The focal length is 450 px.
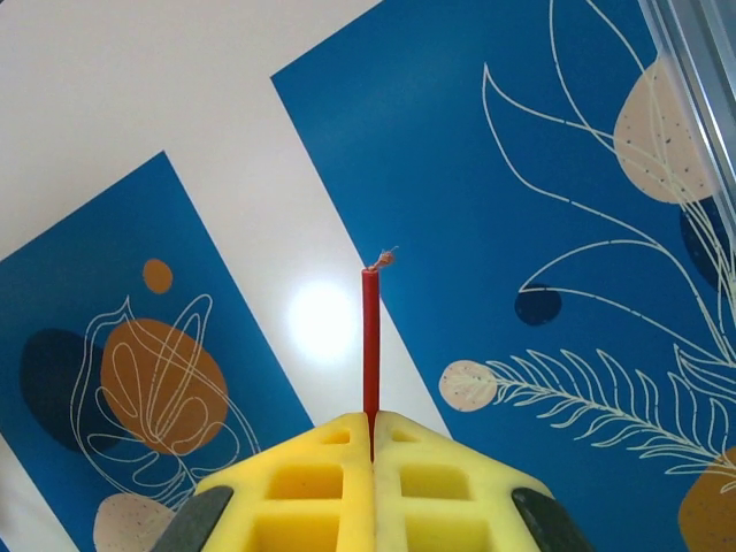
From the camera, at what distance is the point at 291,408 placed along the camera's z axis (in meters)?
0.45

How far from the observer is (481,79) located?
32.9 centimetres

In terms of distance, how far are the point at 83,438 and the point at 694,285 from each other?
64.4 cm

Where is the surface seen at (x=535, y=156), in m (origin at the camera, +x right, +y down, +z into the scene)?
(0.126, -0.088, 0.334)

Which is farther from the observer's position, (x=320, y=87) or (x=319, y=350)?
(x=319, y=350)

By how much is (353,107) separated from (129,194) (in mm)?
236

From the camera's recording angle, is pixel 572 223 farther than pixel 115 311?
No

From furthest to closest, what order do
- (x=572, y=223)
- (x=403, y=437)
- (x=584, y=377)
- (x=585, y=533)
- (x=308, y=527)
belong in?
(x=585, y=533) → (x=584, y=377) → (x=572, y=223) → (x=403, y=437) → (x=308, y=527)

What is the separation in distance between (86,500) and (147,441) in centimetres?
15.2

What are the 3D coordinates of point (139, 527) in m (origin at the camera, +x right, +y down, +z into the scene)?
(-0.280, 0.311, 0.554)

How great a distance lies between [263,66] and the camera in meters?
0.37

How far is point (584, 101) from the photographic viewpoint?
31.6 cm

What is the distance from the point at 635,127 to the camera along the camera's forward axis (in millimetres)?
313

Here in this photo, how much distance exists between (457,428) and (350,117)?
286mm

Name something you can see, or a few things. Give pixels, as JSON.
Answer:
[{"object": "red cable", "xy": [369, 345]}]

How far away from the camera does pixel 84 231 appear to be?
455 mm

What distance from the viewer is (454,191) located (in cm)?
35.5

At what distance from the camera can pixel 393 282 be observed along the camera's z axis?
15.25 inches
